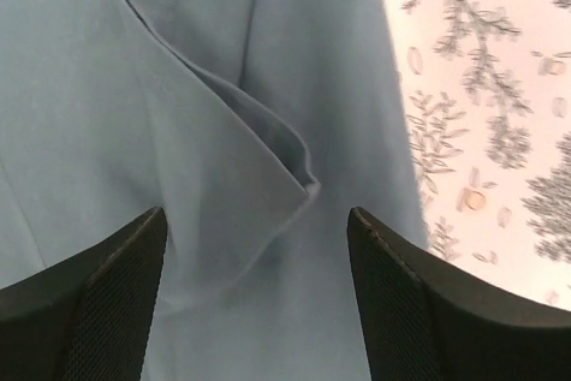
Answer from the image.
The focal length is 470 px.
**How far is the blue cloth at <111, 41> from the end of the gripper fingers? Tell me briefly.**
Distance is 4.0 inches.

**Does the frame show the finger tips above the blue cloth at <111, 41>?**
No.

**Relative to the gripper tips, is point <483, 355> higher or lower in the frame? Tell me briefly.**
Point <483, 355> is lower in the frame.

